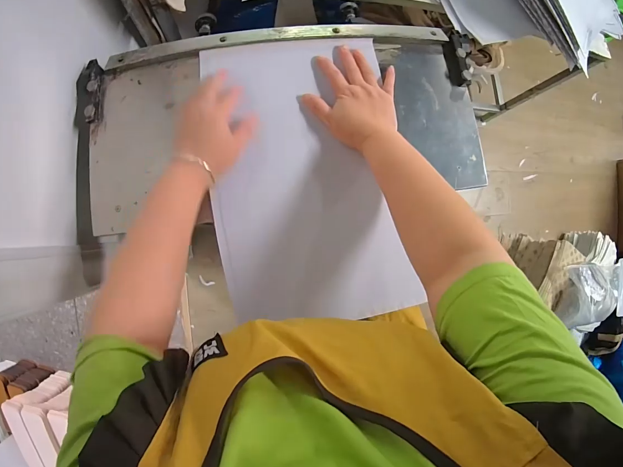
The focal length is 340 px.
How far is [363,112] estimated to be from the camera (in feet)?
1.379

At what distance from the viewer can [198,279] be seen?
1.177m

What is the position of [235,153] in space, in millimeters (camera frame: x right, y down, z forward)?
(-98, -99, 418)

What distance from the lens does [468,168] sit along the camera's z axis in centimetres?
48.0

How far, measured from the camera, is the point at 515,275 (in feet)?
0.867

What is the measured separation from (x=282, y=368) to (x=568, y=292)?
1.244 m

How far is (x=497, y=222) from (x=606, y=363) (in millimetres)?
963

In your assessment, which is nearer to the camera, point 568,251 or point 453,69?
point 453,69

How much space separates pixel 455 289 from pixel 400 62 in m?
0.370

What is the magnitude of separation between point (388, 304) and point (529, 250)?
112.0cm

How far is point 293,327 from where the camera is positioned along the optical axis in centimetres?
31.3

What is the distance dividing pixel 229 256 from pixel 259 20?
2.959ft

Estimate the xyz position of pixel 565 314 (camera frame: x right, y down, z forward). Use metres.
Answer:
(0.923, 0.331, 0.977)

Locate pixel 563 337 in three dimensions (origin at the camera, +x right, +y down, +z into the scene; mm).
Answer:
(182, 83, 193)

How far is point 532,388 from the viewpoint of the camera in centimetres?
17.5

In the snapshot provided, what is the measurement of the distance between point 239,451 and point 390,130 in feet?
1.197

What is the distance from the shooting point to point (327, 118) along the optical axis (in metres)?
0.436

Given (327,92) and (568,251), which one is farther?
(568,251)

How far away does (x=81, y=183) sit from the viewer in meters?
0.469

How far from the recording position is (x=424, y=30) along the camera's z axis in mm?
468
